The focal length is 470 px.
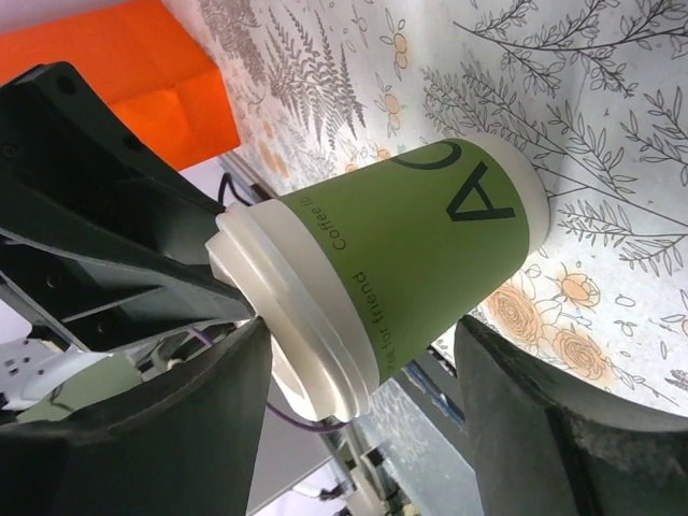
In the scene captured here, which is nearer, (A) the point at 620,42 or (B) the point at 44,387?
(A) the point at 620,42

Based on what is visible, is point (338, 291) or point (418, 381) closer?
point (338, 291)

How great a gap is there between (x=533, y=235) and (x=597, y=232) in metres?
0.024

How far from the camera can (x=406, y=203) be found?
0.159 metres

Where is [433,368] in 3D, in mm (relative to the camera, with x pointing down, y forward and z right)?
(93, 390, 76)

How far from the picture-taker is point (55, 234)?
168 millimetres

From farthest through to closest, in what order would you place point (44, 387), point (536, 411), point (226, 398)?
point (44, 387) > point (226, 398) > point (536, 411)

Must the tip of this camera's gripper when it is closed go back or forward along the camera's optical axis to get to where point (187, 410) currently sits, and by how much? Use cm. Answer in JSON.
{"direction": "back", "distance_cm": 7.0}

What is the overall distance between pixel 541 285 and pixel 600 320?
0.102 ft

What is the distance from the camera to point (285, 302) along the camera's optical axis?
135mm

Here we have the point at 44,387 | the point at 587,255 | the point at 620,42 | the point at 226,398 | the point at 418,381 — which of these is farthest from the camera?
the point at 44,387

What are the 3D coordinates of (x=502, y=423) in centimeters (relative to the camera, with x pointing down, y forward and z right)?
(3.3, 9.2, 3.2)

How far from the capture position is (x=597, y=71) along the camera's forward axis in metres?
0.139

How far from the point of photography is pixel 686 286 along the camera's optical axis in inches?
5.75

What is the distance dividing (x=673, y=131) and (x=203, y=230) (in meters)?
0.180

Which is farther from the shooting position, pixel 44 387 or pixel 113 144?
pixel 44 387

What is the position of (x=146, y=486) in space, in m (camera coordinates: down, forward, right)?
(0.031, 0.064, -0.027)

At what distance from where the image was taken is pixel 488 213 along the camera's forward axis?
16.7cm

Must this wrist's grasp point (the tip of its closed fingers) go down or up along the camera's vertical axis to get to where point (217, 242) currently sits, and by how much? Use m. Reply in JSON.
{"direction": "up", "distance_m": 0.025}

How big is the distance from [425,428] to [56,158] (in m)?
0.422

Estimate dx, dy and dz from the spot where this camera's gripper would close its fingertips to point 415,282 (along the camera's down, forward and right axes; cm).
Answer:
(-1.2, 0.1, 1.7)

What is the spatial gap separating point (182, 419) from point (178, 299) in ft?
0.401

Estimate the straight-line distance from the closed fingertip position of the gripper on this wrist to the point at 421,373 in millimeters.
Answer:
291

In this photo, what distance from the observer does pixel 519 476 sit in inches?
3.25

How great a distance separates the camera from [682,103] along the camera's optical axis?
121 millimetres

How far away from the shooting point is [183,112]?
52.8 cm

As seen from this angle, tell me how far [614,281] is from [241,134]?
49.3 cm
